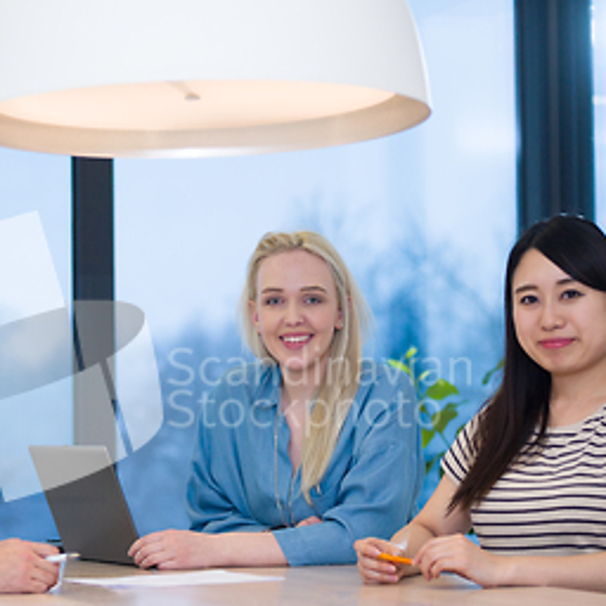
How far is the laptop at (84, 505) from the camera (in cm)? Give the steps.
Opposite edges: (30, 446), (133, 565)
Actual size ≈ 32.9 cm
Size in the image = √((133 − 30)² + (565 − 446)²) = 157 px
Focal length ≈ 1200 px
Depth = focal length × actual size ÷ size in the image = 1200 × 32.9 ÷ 157 = 251.5 cm
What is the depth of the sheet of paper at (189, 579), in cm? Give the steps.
Opposite edges: (66, 581), (283, 576)
Actual size ≈ 39.8 cm
Size in the image = √((283 − 66)² + (581 − 576)²) = 217 px
Depth = focal length × actual size ÷ size in the image = 1200 × 39.8 ÷ 217 = 220.1 cm
